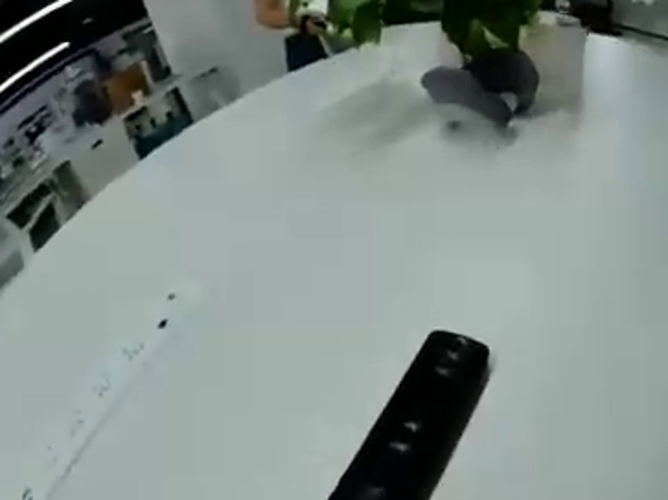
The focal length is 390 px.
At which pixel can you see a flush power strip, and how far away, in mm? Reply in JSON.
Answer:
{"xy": [107, 399], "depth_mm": 267}

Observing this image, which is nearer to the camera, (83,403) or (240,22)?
(83,403)

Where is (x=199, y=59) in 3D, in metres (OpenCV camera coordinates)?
(-1.002, -1.459, 2.540)

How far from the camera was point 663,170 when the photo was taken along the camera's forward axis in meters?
0.304

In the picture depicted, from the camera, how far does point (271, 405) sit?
22.1cm

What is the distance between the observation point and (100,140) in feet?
6.294

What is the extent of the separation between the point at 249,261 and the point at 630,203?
1.141 ft

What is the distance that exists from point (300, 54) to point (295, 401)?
1.380m

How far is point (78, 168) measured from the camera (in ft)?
6.128

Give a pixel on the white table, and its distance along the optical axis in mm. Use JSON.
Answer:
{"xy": [630, 291], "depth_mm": 208}

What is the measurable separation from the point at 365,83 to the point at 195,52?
94.84 inches

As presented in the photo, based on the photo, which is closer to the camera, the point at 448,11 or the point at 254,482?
the point at 254,482

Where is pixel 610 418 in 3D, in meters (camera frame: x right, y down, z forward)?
(0.145, 0.081, 0.152)

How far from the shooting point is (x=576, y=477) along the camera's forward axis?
13.6 cm

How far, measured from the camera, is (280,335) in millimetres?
264

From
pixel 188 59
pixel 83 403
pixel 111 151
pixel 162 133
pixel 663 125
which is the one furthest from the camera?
pixel 162 133

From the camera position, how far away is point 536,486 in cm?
14.0

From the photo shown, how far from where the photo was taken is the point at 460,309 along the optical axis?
237 millimetres

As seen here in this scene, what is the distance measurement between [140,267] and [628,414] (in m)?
0.462

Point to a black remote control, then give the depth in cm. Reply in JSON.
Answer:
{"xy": [394, 462], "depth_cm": 16.3}
